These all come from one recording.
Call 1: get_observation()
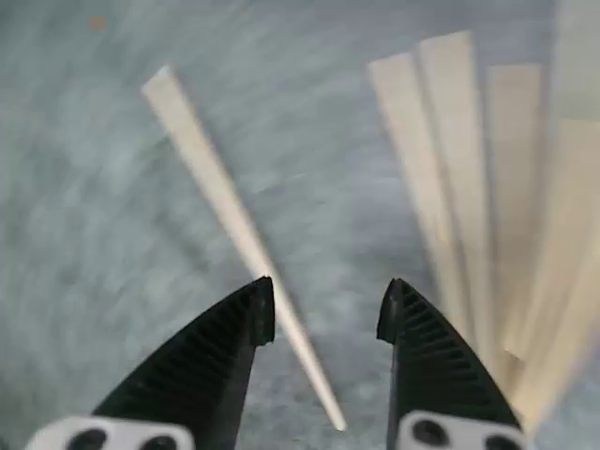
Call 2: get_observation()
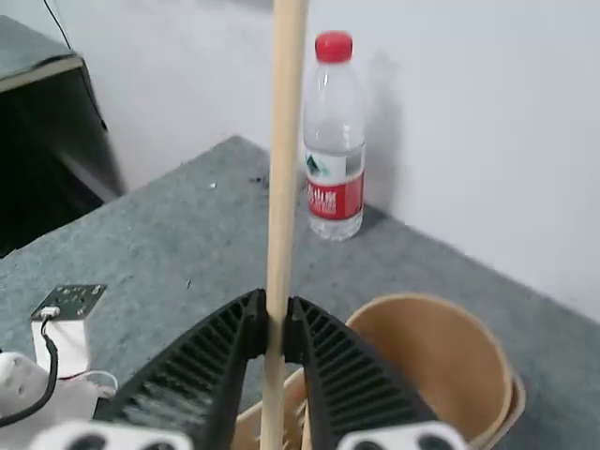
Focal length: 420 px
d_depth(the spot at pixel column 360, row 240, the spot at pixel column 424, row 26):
11.6 centimeters
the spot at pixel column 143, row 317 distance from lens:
43.9 centimeters
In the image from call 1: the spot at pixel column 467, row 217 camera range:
18.0 centimeters
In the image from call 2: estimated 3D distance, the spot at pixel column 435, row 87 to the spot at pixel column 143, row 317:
36.0 centimeters
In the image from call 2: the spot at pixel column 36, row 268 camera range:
50.5 centimeters
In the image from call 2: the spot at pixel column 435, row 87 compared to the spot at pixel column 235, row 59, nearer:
the spot at pixel column 435, row 87
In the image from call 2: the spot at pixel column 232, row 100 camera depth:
61.3 centimeters
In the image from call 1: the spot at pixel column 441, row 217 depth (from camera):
18.0 centimeters
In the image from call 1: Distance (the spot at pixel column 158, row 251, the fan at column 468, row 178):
13.3 centimeters
